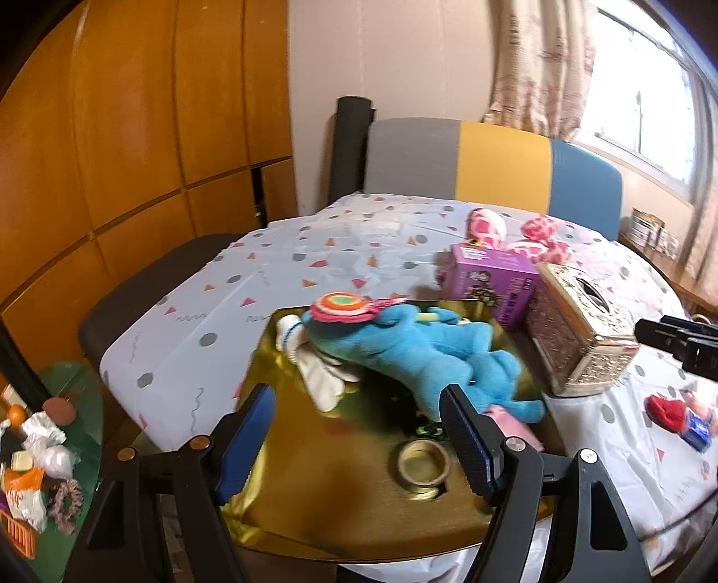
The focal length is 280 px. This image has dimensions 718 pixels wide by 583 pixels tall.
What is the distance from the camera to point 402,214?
2.460 feet

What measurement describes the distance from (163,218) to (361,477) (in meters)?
0.940

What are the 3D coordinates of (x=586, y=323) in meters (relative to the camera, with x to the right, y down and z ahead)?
(0.249, 0.012, 0.221)

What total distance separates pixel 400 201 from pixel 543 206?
0.568m

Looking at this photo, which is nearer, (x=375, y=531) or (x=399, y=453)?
(x=375, y=531)

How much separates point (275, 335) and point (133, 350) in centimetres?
28.3

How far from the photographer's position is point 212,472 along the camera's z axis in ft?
0.204

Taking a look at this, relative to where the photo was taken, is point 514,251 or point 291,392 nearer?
point 291,392

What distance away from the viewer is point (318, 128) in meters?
1.225

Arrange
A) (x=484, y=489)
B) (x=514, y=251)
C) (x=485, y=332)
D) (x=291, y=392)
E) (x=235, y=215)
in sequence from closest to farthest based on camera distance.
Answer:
(x=484, y=489) < (x=485, y=332) < (x=291, y=392) < (x=514, y=251) < (x=235, y=215)

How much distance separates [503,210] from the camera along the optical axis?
2.545ft

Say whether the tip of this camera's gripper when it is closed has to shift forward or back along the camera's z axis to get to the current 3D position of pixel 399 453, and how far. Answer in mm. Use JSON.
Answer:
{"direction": "forward", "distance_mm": 88}

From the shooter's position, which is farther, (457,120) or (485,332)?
(457,120)

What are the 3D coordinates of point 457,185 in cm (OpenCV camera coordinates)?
(38.4, -48.8, 92.3)

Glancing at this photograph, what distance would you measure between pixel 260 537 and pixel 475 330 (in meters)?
0.287

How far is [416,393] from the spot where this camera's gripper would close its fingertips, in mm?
91

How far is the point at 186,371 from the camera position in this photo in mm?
321

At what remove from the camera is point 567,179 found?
74.0 centimetres

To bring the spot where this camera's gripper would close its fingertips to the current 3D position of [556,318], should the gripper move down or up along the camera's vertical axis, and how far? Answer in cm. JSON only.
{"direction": "up", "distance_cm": 2.8}

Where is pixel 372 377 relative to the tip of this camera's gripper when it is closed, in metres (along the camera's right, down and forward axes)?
(0.018, 0.039, 0.176)

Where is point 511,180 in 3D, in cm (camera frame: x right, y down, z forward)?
(58.6, -50.0, 83.5)

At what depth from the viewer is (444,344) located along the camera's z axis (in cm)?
26.6

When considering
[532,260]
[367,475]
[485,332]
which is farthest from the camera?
[532,260]

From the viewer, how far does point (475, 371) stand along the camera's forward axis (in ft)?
0.729

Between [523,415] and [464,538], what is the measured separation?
4.63 inches

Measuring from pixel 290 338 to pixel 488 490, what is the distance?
0.898 feet

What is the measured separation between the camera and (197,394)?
0.291 metres
